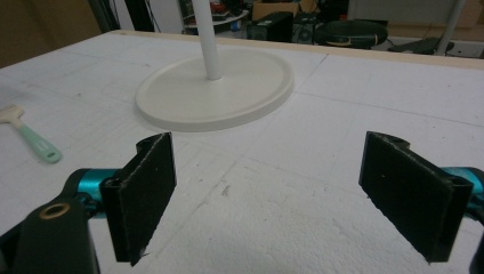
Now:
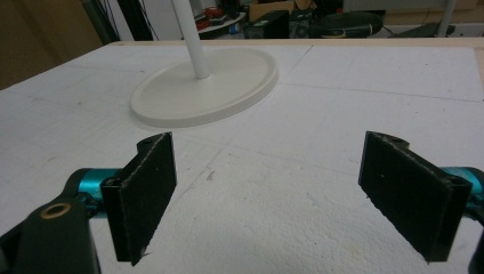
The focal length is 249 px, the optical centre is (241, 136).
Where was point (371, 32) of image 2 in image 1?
[376, 42]
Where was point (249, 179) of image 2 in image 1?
[268, 198]
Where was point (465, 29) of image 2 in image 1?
[464, 46]
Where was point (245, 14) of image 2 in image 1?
[249, 12]
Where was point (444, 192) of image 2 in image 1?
on the gripper
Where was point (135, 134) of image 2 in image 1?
[140, 134]
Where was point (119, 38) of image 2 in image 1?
[119, 26]
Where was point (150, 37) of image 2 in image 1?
[151, 28]
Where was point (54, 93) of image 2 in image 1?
[51, 80]
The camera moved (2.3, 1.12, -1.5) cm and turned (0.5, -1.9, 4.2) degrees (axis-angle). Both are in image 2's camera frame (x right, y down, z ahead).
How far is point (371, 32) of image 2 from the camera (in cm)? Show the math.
Match in image 1: (376, 42)
Lens distortion: small
Corrected for the turn = (376, 42) rotated by (-0.5, 1.9, -4.2) degrees = (379, 33)
Disparity in x = 379 - 371 = 8 px, too small to triangulate
Depth ~ 100.1 cm
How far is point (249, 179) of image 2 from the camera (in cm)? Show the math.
Match in image 1: (268, 198)
Lens distortion: small
Corrected for the turn = (268, 198) rotated by (-0.5, 1.9, -4.2) degrees = (281, 198)
Disparity in x = 281 - 249 = 32 px
Pixels from centre = 281 - 241 = 40 px
Depth = (focal length * move right - pixels from centre * move ahead) / disparity = (249 * 2.3 - 40 * (-1.5)) / 32 = (572.7 - (-60)) / 32 = 632.7 / 32 = 19.8 cm
